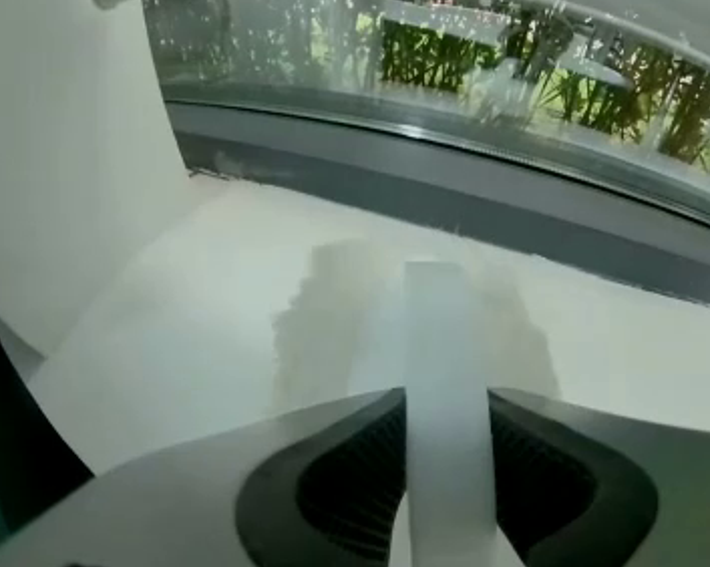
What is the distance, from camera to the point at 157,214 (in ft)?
0.927

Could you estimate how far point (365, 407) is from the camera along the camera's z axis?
97mm

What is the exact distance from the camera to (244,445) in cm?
7.6

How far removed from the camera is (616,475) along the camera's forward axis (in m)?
0.044

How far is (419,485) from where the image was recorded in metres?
0.085

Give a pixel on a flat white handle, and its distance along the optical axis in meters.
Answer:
(447, 475), 0.085 meters

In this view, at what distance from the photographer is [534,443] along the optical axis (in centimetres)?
6.7

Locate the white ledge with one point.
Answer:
[636, 332]

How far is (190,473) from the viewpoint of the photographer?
66 mm

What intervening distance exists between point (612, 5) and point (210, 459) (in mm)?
441

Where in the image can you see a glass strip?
[493,93]

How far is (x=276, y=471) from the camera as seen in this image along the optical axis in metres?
0.065

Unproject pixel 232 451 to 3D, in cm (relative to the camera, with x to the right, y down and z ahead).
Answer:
(-3.2, 4.2, 7.3)

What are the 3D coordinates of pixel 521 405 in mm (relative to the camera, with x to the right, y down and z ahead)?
(50, 40, 84)
